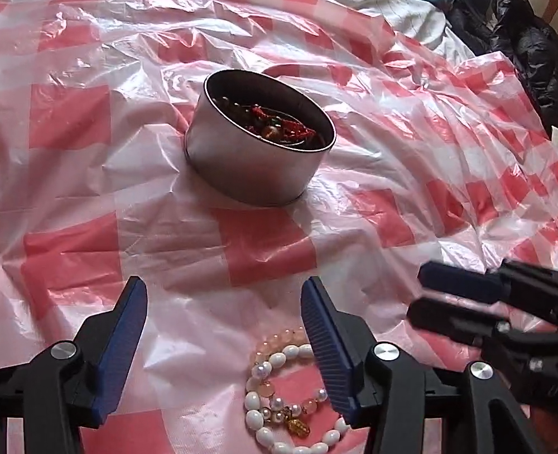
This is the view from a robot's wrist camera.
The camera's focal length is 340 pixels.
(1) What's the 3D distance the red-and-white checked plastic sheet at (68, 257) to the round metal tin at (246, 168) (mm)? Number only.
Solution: 114
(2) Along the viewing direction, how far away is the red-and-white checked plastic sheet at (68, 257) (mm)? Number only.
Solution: 145
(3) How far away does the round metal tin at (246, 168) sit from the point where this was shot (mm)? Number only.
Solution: 206
